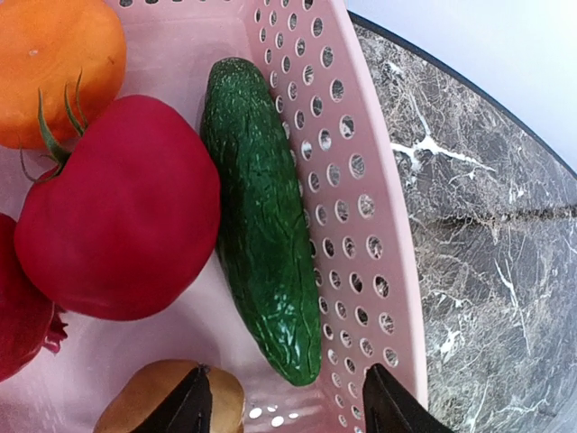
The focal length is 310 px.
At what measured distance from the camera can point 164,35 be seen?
0.155m

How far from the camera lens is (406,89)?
0.713 ft

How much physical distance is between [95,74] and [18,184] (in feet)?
0.258

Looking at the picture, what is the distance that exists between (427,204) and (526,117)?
0.828 feet

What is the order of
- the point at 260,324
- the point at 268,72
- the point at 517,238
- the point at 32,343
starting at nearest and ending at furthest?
the point at 32,343, the point at 260,324, the point at 268,72, the point at 517,238

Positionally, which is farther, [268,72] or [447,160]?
[447,160]

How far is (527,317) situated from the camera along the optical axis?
0.875ft

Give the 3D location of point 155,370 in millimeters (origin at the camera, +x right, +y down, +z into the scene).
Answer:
(-55, 67, 116)

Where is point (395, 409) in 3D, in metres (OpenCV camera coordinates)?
(0.029, 0.048, 0.063)

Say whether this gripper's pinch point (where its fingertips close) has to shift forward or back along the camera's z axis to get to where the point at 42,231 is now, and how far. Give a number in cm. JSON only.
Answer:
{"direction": "back", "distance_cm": 2.2}

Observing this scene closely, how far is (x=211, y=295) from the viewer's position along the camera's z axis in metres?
0.154

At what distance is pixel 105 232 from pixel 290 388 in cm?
14.2

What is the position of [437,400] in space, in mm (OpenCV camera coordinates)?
(132, 155, 206)

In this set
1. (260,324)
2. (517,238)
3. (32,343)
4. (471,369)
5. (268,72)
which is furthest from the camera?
(517,238)

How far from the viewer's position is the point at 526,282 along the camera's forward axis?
267mm

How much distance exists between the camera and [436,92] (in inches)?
9.12

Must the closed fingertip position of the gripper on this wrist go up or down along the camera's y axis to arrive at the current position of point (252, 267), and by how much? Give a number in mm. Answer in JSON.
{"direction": "up", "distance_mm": 34}

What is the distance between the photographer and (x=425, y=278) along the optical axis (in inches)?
8.12

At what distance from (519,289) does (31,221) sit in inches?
15.40

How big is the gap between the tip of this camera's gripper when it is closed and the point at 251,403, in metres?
0.084

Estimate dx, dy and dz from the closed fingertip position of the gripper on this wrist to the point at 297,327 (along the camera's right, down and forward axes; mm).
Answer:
(5, -9, 30)

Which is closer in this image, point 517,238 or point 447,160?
point 447,160

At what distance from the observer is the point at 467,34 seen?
222 mm

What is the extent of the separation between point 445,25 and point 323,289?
263 mm

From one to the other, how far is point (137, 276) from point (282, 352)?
0.233 ft

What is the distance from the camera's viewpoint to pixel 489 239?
24.1 centimetres
